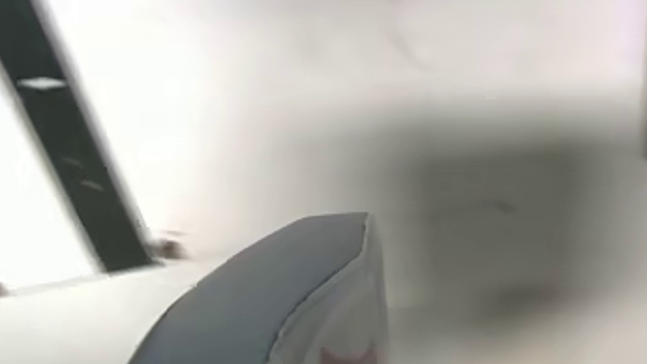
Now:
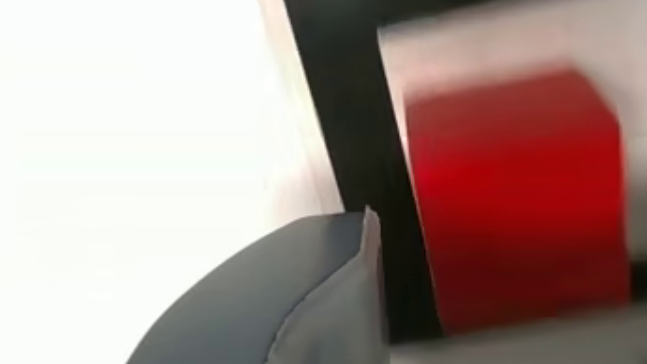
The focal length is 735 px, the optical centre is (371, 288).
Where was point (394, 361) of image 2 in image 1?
out of view
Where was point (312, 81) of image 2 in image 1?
out of view
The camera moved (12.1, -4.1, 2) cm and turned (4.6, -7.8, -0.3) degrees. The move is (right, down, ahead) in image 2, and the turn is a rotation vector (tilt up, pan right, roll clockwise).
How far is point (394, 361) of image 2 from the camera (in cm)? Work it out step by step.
In image 1: out of view, so can't triangulate
Depth by eye ~ 21.4 cm
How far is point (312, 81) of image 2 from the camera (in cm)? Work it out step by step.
In image 1: out of view, so can't triangulate
Depth by eye ~ 16.9 cm
